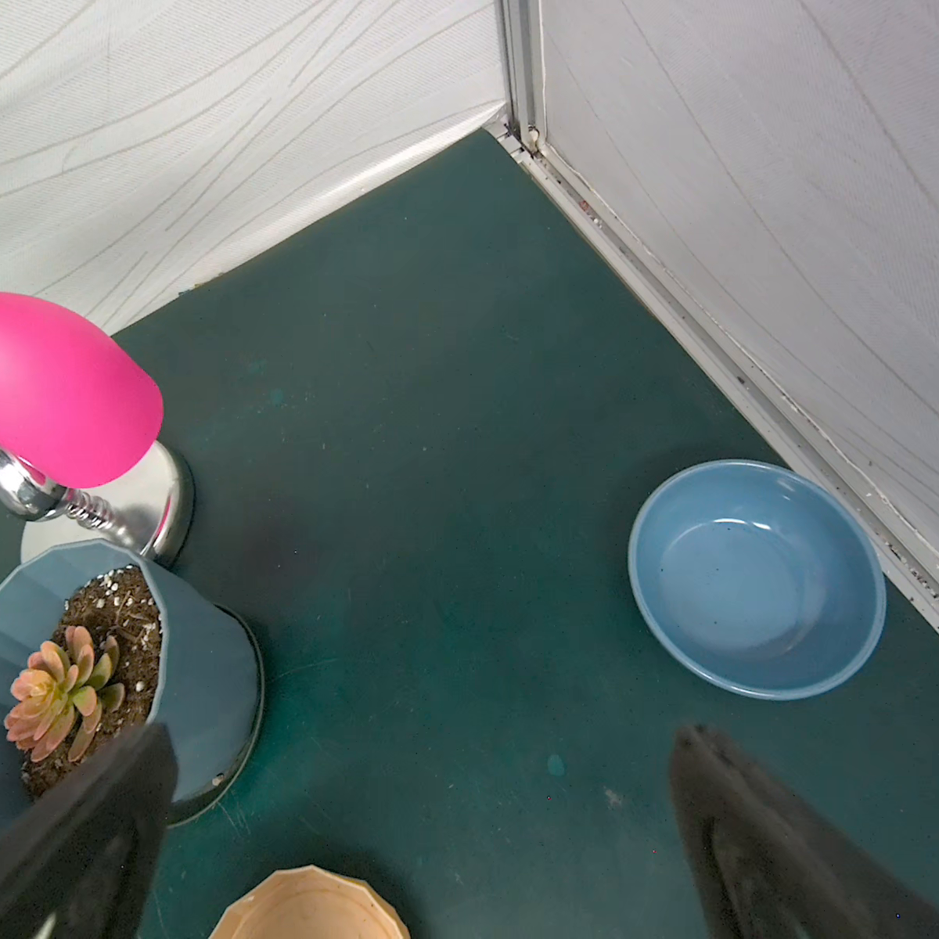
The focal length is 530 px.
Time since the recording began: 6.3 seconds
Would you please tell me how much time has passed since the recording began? 6.3 seconds
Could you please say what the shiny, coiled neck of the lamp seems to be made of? Metal
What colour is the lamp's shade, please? Bright pink
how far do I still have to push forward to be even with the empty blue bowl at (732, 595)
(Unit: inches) 7.3
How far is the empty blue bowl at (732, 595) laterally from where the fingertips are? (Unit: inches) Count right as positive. +7.5
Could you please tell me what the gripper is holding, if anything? Nothing
